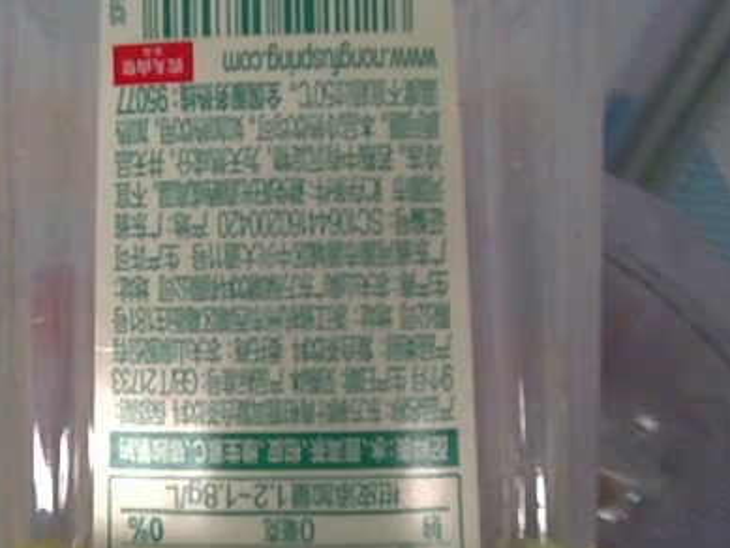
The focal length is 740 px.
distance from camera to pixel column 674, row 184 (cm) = 57.4
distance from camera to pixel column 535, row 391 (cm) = 23.0
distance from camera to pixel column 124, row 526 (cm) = 6.7
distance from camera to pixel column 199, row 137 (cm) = 7.4
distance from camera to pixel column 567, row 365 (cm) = 23.8
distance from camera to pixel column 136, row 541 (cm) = 6.6
